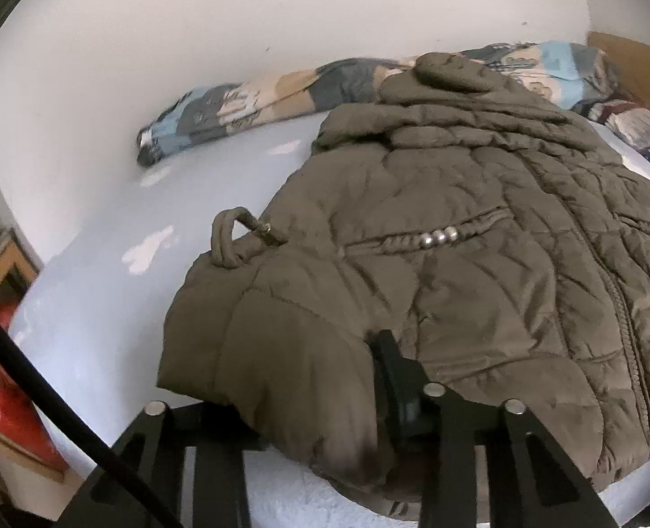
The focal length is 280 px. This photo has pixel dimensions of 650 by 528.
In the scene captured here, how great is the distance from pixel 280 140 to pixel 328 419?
22.19 inches

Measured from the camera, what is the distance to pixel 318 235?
196 mm

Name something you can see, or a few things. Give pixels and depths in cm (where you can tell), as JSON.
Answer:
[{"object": "wooden headboard", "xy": [641, 71]}, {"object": "light blue bed cover", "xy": [114, 290], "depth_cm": 27.2}, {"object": "olive-brown quilted puffer jacket", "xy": [462, 254], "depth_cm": 16.1}, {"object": "patchwork quilt", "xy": [248, 98], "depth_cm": 69.6}]

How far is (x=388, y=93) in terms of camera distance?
1.090ft

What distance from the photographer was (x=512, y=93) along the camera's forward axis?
255 millimetres

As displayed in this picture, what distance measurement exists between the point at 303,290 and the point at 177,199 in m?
0.43

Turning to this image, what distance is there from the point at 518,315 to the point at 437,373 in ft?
0.19

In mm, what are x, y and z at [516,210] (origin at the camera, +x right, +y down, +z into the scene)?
(147, -42, 171)

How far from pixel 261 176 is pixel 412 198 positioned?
26.9 centimetres

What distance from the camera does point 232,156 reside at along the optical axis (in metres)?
0.54

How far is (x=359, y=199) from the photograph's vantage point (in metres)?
0.22

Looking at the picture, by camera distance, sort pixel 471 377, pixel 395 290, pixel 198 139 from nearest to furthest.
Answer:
pixel 471 377 < pixel 395 290 < pixel 198 139

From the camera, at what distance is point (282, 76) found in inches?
31.13

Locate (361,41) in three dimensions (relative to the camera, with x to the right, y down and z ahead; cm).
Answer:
(14.1, -92.6, 86.1)

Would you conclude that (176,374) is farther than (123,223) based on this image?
No

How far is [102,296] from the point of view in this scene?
26.8 cm

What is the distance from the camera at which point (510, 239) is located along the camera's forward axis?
0.511 ft

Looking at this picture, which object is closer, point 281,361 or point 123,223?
point 281,361
